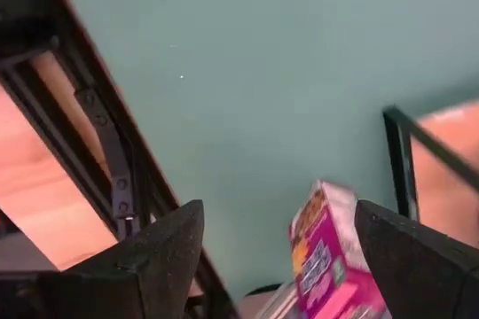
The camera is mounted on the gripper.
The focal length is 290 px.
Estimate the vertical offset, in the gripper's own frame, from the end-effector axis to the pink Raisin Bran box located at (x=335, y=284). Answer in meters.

down: 0.099

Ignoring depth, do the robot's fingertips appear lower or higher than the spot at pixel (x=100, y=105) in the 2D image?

lower

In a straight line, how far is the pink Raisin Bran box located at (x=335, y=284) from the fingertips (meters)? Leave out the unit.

0.130

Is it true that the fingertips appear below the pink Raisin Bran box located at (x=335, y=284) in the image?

no

